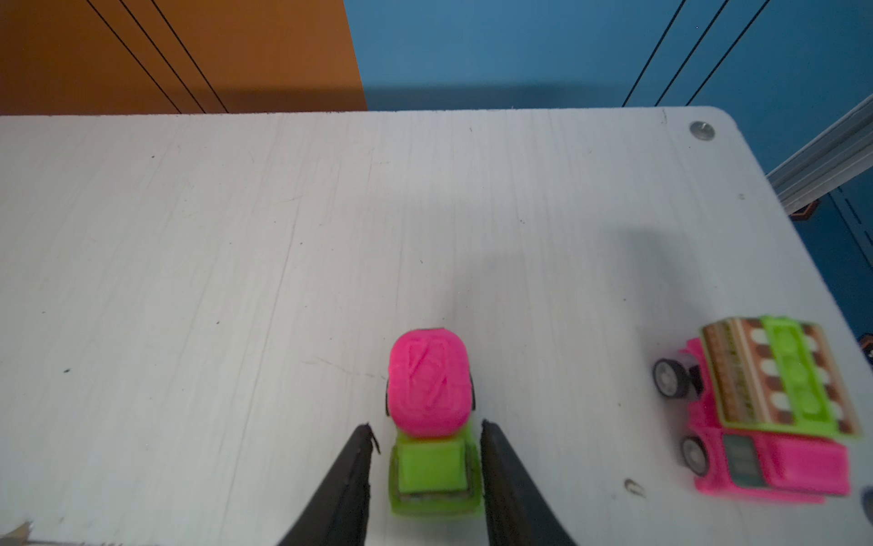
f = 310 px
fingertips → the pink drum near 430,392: 0.7 inches
